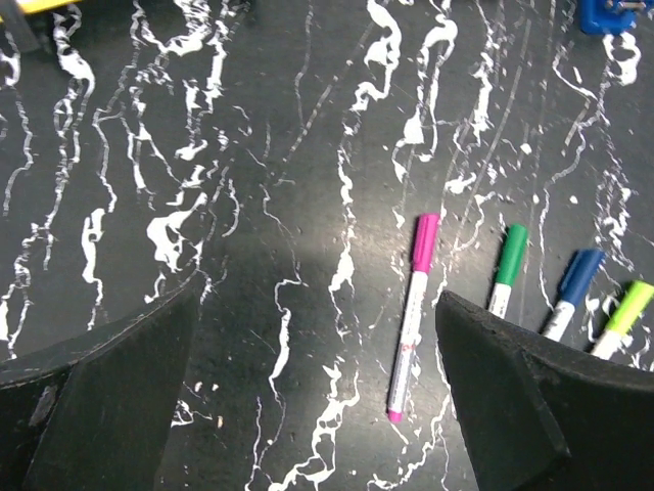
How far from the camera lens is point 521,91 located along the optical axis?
0.920 ft

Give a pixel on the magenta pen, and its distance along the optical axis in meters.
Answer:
(412,317), 0.267 meters

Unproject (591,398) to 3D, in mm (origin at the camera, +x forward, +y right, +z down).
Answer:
(64, 44, 24)

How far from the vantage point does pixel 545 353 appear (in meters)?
0.087

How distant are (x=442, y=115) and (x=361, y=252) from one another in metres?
0.112

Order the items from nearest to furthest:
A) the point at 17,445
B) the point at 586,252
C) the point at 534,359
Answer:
the point at 17,445, the point at 534,359, the point at 586,252

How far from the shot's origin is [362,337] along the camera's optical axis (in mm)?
276

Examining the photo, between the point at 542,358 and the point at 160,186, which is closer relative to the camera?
the point at 542,358

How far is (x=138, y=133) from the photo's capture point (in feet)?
0.926

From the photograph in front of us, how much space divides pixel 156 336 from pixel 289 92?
21.6cm

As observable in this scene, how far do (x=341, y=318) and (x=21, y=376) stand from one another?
0.219m

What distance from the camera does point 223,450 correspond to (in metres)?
0.274

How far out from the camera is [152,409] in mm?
112

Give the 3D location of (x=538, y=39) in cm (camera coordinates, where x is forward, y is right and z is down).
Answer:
(28.1, 15.5, -14.8)

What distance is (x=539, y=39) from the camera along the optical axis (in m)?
0.281

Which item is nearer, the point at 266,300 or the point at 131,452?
the point at 131,452

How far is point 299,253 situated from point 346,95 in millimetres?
115

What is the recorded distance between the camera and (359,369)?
27.5 cm
